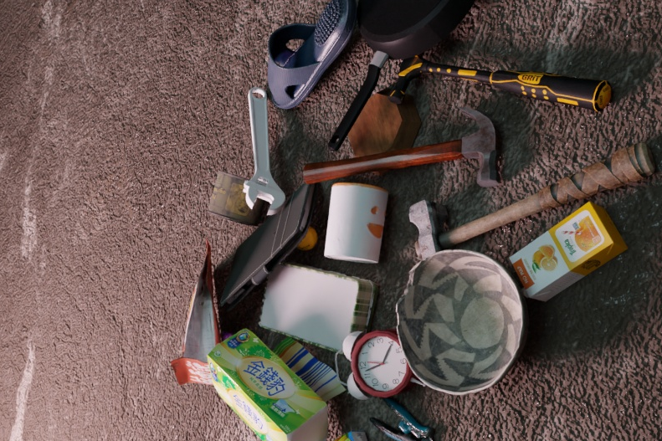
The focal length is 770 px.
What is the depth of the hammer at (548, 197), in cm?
94.9
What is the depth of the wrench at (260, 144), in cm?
128.6
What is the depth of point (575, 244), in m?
0.882
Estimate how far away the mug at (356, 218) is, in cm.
111.3
